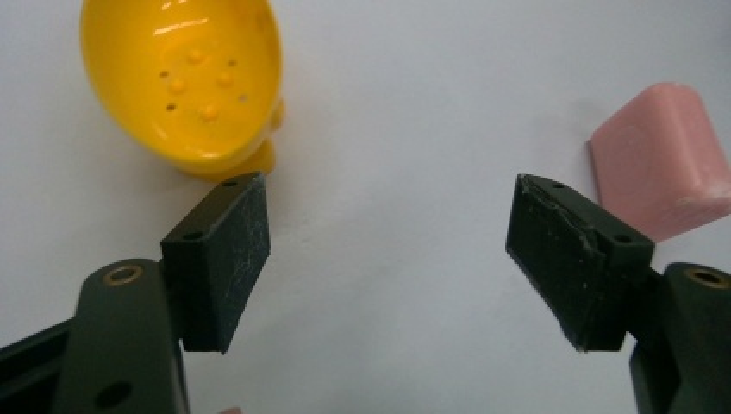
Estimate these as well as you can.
(1) Work out how far the surface at column 43, row 104 is from the camera's viewpoint. Roughly is fine. Reply in plain English.
Solution: I'd estimate 18 cm.
(2) At what distance from the camera does the yellow dish at column 185, row 81 appear? Roughly is fine. Reply in plain English.
Solution: It's about 18 cm away.
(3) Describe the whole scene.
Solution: Two black gripper fingers reach in from the bottom corners over a plain, pale surface. A glossy yellow dish with small holes sits at the upper left, and a pink block with rounded edges is at the right. The space between the fingers is empty.
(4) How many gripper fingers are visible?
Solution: Two fingers
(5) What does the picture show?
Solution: A black two-fingered gripper is open above a pale surface, with a yellow holed dish and a pink block nearby.
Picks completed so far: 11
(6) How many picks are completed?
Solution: 11 picks
(7) depth from camera for the pink bar at column 662, row 159
Roughly is fine. Reply in plain English.
Solution: I'd say 18 cm.
